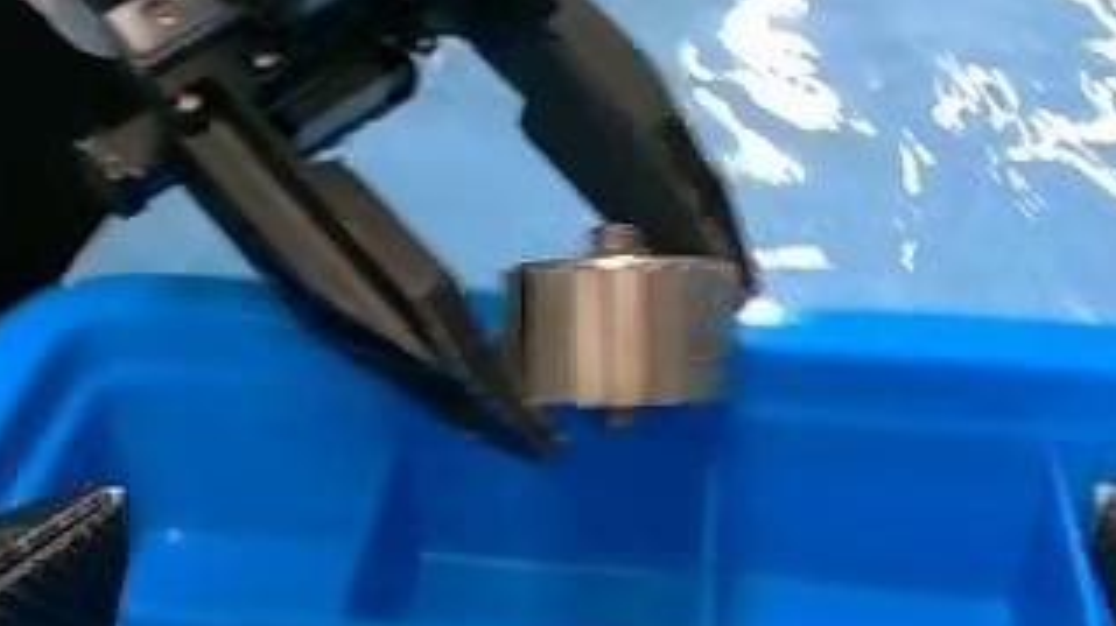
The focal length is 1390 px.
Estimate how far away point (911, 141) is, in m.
0.389
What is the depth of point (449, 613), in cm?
24.3
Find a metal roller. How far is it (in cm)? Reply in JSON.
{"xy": [617, 330], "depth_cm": 20.0}
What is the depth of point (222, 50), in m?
0.204
